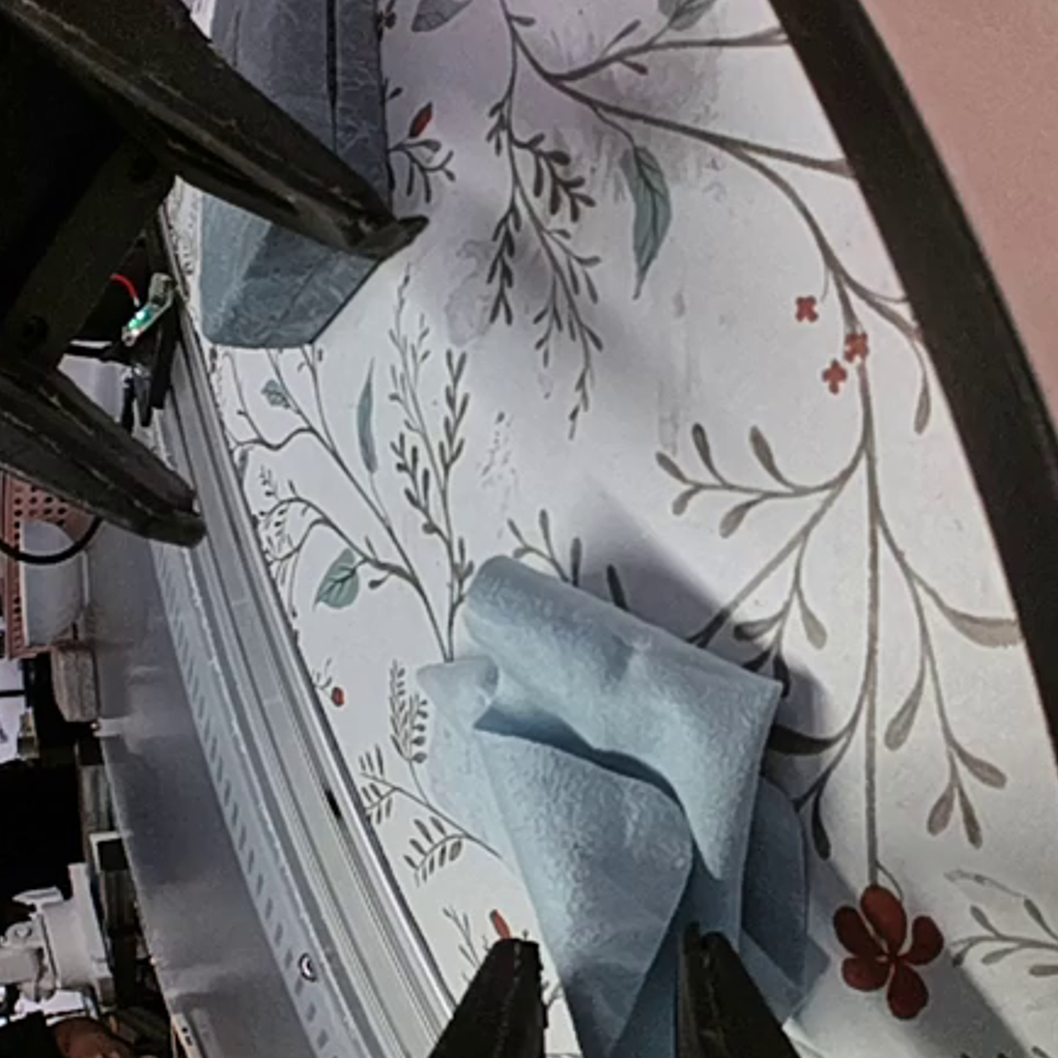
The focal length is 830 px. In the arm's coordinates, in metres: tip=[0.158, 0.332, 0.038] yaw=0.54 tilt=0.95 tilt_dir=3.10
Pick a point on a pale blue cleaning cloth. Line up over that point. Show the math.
Pale blue cleaning cloth: pixel (600, 744)
Going straight down, the gripper lands at: (606, 968)
Error right in the picture ≈ -0.014 m
Error up in the picture ≈ 0.025 m
Picture right, in the arm's axes = (cos(yaw), sin(yaw)) = (cos(0.54), sin(0.54)) = (0.858, 0.514)
Picture up, in the arm's axes = (-sin(yaw), cos(yaw)) = (-0.514, 0.858)
Move = error right × picture right + error up × picture up = -0.014 × (0.858, 0.514) + 0.025 × (-0.514, 0.858) = (-0.025, 0.014) m
Goal = tip + move = (0.158, 0.332) + (-0.025, 0.014) = (0.133, 0.346) m
Length of the move = √((-0.025)² + 0.014²) = 0.029 m
Lined up before the move (within 0.02 m)? 0.029 ≥ 0.02, so no
